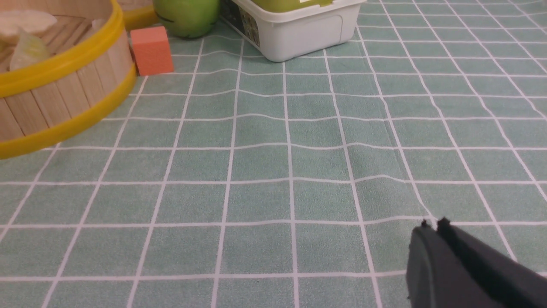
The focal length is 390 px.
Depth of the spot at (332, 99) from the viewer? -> 38.3 cm
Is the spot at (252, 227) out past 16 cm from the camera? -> yes
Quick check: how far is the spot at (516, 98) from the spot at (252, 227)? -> 30.4 cm
